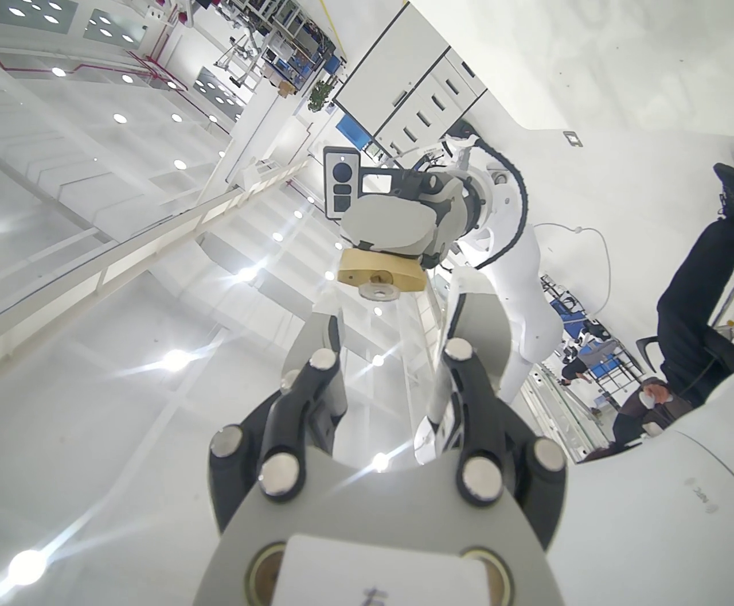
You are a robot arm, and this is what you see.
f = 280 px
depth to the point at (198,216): 3.7m.
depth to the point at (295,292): 4.7m.
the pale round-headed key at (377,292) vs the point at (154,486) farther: The point at (154,486).
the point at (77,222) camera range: 2.7m.
